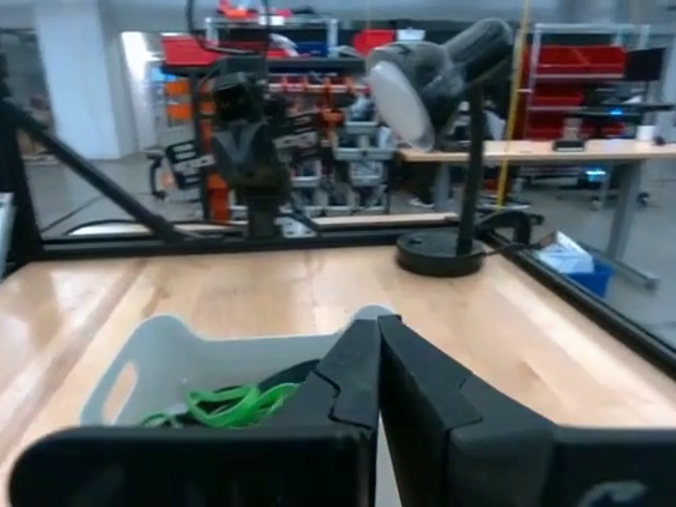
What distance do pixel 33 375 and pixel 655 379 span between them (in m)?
0.564

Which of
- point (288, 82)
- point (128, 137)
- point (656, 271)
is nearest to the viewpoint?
point (288, 82)

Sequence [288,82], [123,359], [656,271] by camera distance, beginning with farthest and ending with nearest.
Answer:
[656,271], [288,82], [123,359]

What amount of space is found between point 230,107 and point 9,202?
1.225ft

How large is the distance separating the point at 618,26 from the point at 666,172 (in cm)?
171.7

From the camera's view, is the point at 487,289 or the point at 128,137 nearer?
the point at 487,289

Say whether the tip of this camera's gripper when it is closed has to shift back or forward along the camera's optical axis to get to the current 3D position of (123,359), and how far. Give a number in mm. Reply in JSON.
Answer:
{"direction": "forward", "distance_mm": 200}

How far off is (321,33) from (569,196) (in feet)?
8.092

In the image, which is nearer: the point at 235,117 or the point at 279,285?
the point at 235,117

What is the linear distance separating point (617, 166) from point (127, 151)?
4.669 m

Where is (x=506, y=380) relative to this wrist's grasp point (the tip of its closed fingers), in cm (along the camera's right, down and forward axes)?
(14.1, 9.4, 29.8)

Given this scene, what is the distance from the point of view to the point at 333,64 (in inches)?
85.35

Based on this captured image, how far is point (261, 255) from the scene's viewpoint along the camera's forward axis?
711mm

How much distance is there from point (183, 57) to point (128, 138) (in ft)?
9.561

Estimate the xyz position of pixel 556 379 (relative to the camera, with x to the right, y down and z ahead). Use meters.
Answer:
(0.196, 0.113, 0.409)

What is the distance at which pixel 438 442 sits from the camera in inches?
2.39

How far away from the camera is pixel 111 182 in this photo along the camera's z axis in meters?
0.671

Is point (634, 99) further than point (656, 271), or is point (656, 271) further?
point (634, 99)

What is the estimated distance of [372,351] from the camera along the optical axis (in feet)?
0.274

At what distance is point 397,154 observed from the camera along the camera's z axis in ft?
7.723

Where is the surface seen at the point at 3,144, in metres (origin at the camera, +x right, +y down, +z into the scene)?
(-0.465, -0.152, 0.622)

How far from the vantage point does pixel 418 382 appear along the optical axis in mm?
71

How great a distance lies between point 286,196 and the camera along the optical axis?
0.727m

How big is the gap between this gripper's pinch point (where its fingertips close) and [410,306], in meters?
0.443

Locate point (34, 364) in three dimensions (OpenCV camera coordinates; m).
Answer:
(-0.289, 0.105, 0.426)

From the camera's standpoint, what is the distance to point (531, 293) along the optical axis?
57.7 centimetres

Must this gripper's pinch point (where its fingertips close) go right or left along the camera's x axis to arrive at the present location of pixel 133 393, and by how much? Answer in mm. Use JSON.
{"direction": "left", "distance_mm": 153}
